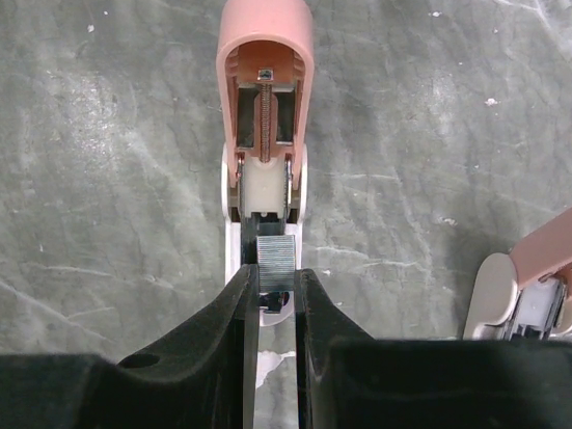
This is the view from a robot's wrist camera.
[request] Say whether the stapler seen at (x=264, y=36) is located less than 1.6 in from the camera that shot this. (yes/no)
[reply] No
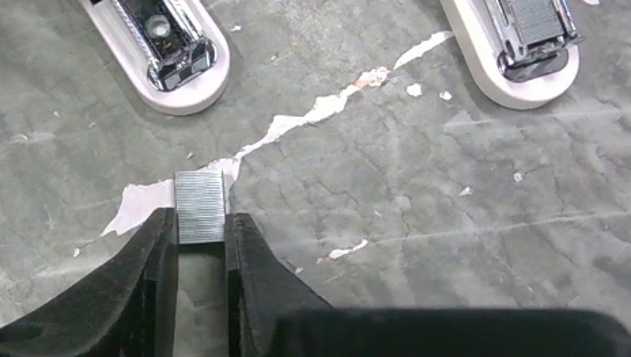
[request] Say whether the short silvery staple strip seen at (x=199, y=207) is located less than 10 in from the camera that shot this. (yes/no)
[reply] Yes
